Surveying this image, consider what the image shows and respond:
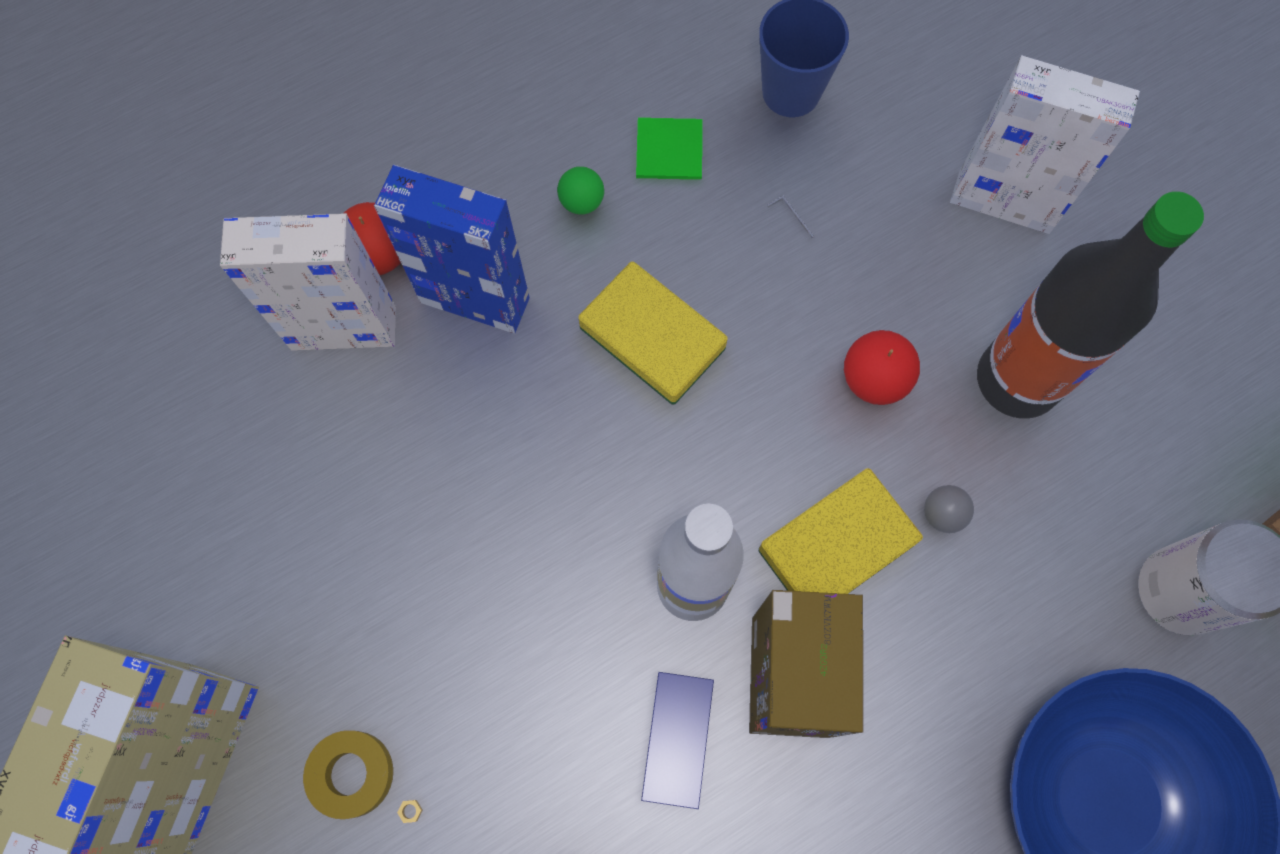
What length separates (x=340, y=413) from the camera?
961mm

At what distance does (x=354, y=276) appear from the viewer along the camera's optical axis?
2.763ft

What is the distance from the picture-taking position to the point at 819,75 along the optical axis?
97.0cm

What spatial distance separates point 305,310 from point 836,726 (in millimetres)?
523

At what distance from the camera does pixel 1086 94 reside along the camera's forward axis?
0.850m

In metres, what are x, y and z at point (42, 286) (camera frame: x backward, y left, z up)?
(-0.998, 0.539, 0.127)

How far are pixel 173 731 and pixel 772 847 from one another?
450 mm

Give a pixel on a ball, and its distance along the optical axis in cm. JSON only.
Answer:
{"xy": [580, 190], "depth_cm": 98.0}

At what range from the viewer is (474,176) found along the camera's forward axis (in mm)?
1030

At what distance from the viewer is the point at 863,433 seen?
0.955 metres

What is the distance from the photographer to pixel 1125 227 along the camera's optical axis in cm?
101.3

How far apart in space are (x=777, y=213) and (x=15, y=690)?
763 millimetres

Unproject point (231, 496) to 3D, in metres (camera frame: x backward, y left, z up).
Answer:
(-0.940, 0.347, -0.059)

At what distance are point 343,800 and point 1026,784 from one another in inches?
20.66

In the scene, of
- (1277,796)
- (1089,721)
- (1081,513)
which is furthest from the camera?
(1081,513)

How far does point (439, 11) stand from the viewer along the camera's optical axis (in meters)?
1.083

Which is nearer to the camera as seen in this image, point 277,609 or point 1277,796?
point 1277,796

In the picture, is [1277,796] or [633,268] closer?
[1277,796]
